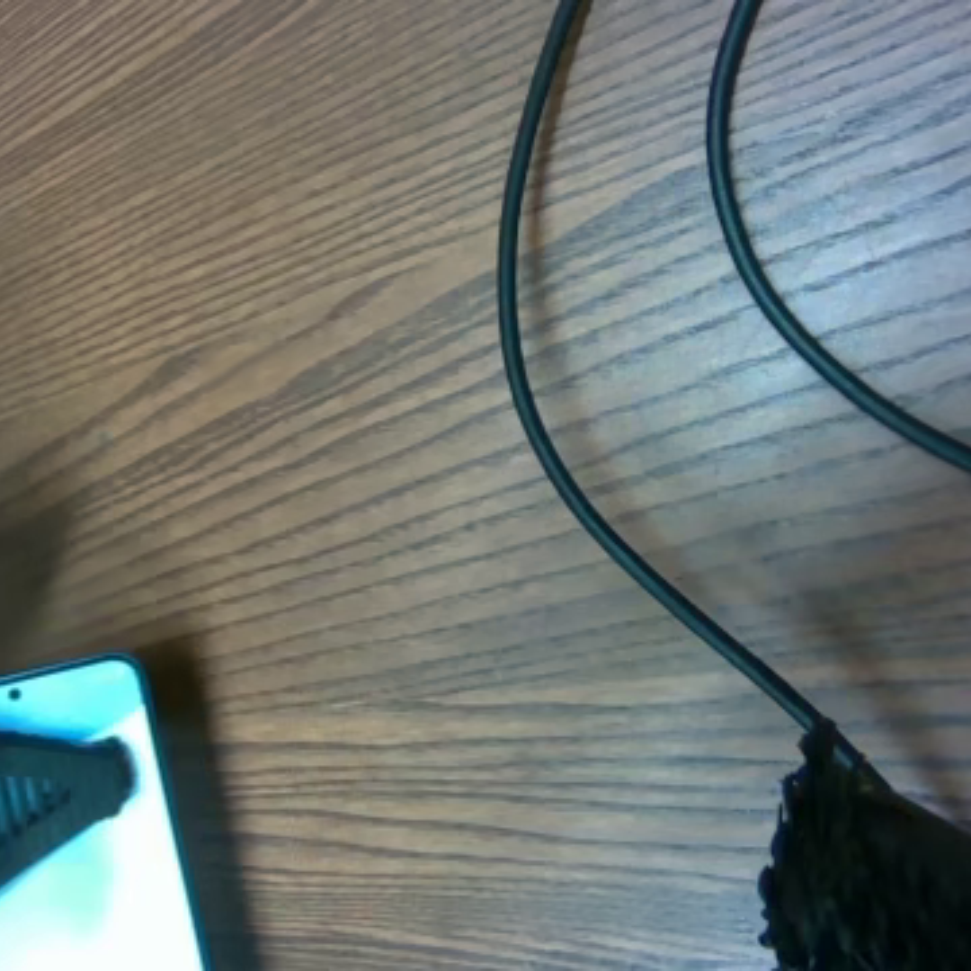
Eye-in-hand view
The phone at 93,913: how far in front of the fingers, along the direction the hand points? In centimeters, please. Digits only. 12.4
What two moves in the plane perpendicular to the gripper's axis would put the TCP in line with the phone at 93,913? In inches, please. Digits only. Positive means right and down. (-3.5, 6.8)
